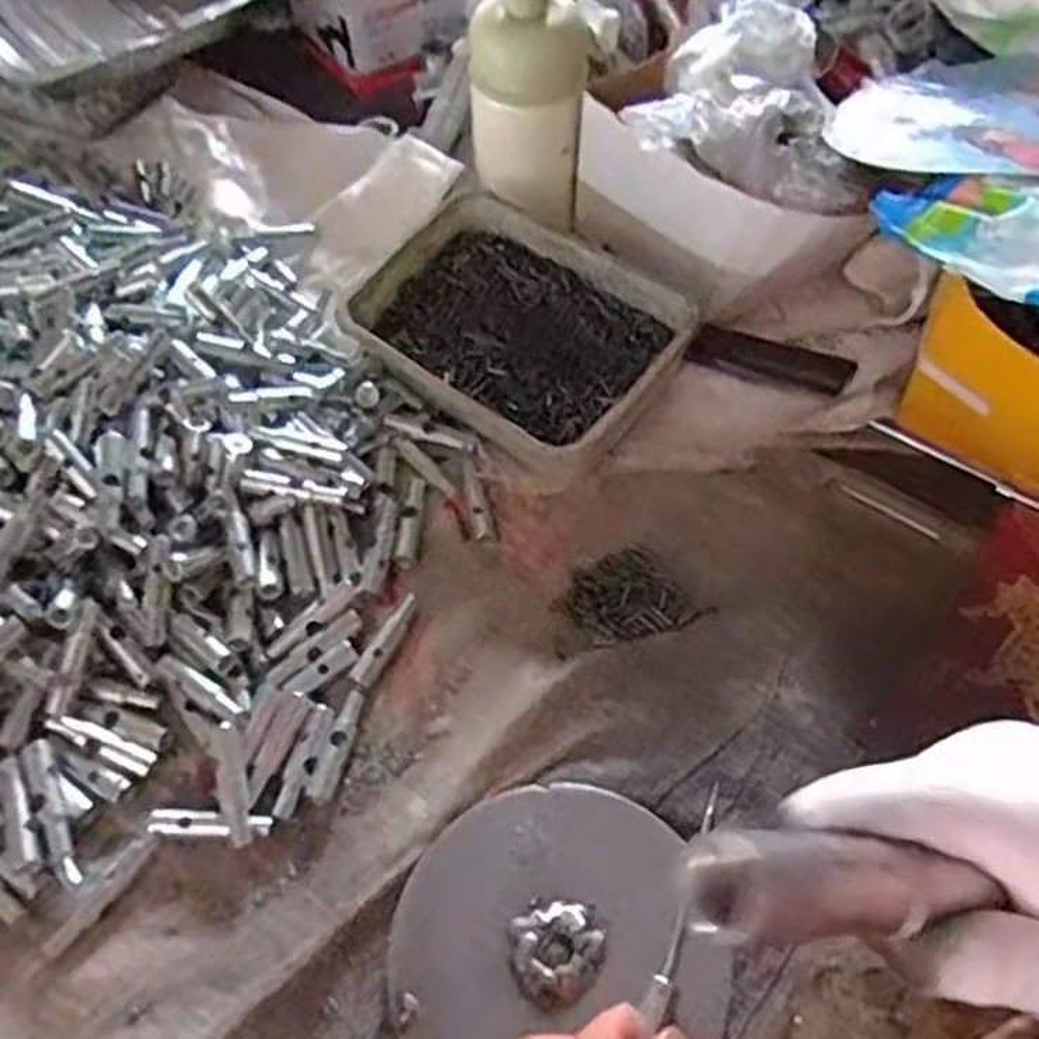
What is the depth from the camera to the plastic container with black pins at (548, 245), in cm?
52.1
